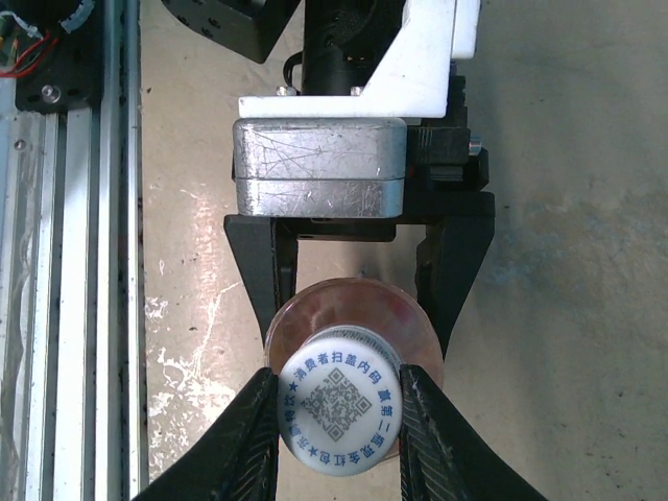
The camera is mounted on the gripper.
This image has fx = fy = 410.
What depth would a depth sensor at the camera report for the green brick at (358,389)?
I don't see the green brick anywhere in the frame.

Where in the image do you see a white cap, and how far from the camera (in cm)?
(339,397), 9 cm

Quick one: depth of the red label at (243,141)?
I can't answer that: there isn't a red label in the photo.

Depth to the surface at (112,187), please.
approx. 33 cm

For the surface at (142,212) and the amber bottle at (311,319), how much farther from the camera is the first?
approx. 18 cm

